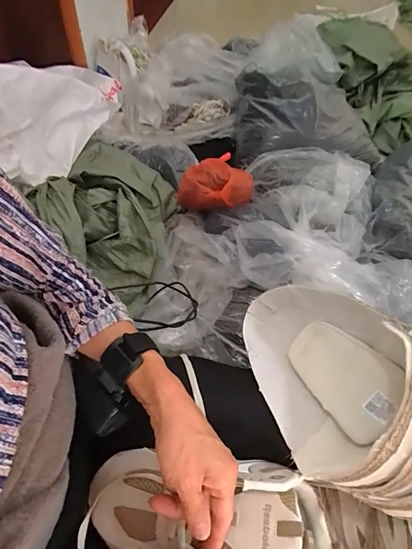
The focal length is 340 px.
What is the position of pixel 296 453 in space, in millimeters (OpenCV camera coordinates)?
(95, 188, 354)

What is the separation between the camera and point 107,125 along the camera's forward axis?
1.15m

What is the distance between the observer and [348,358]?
0.39m

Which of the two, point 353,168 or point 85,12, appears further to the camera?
point 85,12

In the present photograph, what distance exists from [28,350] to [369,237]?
3.089 feet

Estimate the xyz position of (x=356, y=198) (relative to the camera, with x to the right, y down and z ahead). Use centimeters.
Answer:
(42.1, -21.1, 94.1)

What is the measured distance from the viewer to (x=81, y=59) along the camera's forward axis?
1.20 m

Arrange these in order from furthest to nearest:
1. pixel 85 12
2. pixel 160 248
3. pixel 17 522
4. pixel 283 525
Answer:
pixel 85 12 → pixel 160 248 → pixel 283 525 → pixel 17 522

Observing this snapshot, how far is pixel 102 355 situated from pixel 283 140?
985 millimetres

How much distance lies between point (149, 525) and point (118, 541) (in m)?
0.04

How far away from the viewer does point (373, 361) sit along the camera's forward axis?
0.37 m

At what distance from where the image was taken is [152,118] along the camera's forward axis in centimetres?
127.5

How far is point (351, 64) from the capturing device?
128.6 centimetres

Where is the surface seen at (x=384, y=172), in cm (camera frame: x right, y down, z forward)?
(60.4, -34.4, 114.0)

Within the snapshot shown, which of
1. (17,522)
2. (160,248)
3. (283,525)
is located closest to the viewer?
(17,522)

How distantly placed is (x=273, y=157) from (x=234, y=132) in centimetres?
25.4

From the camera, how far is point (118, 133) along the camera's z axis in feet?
3.72

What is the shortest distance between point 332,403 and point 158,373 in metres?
0.20

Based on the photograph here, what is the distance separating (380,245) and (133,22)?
1.32 metres

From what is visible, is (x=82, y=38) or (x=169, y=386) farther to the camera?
(x=82, y=38)

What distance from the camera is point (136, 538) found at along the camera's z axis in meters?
0.32

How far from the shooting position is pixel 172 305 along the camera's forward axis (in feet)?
2.46

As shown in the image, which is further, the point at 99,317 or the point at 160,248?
the point at 160,248
